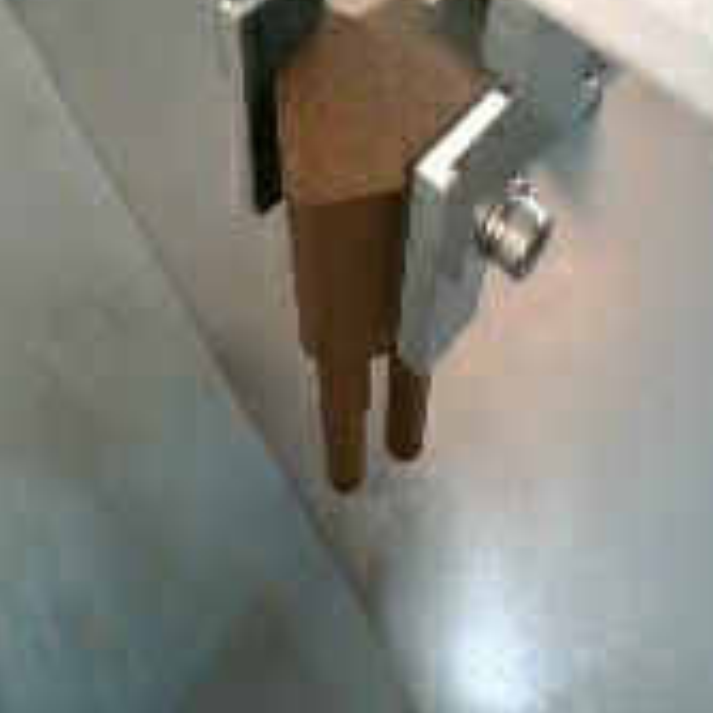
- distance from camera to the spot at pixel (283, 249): 31cm
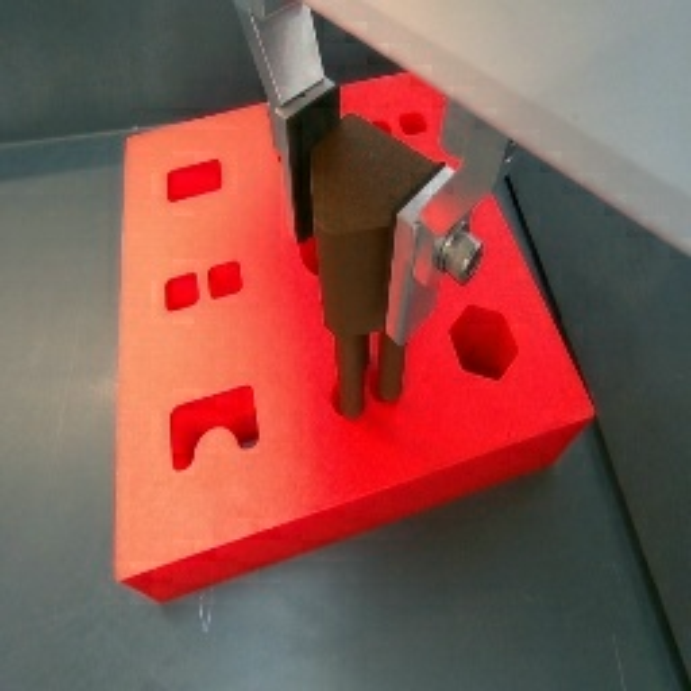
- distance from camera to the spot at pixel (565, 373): 21cm
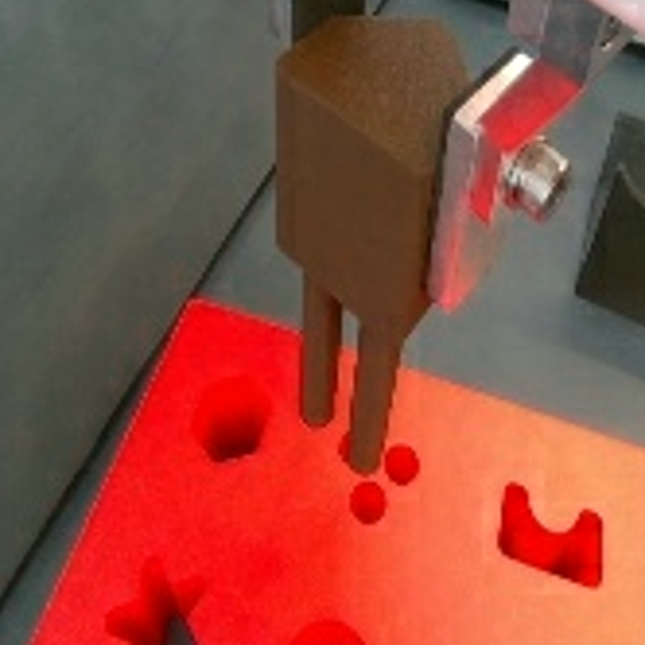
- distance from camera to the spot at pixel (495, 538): 25cm
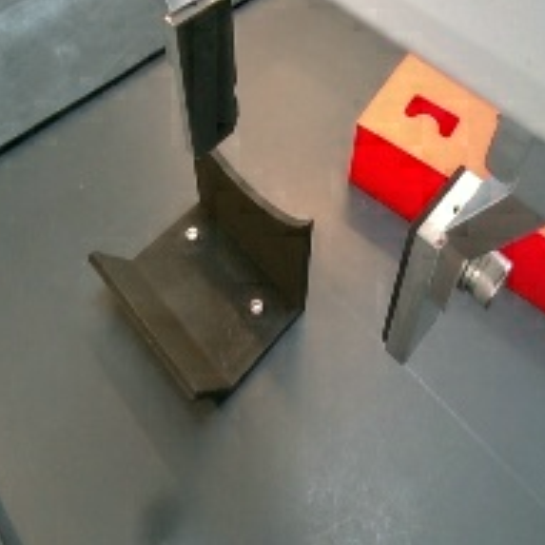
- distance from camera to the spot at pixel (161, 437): 30cm
